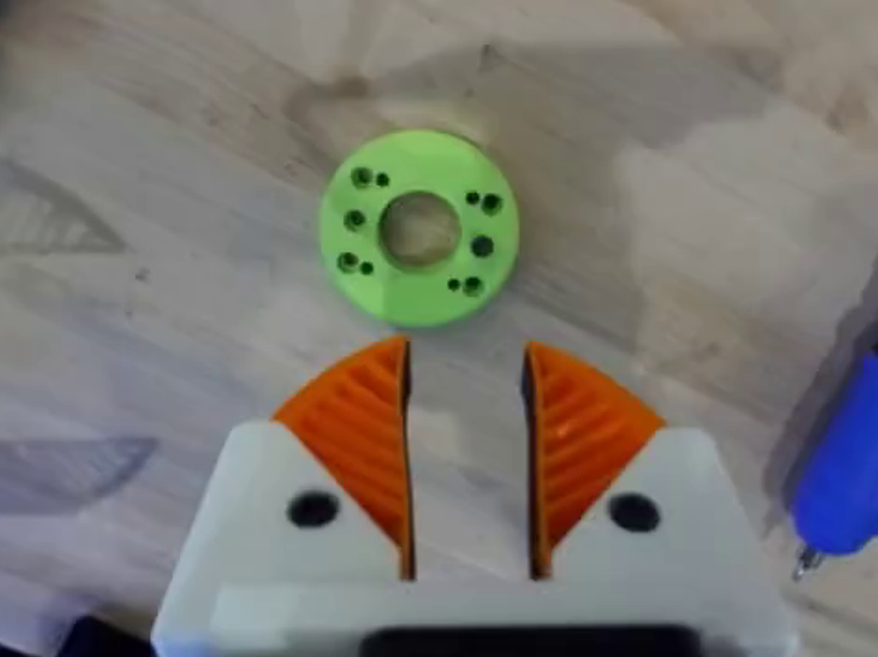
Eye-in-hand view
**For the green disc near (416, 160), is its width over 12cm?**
No.

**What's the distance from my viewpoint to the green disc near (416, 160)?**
I'd estimate 29cm.

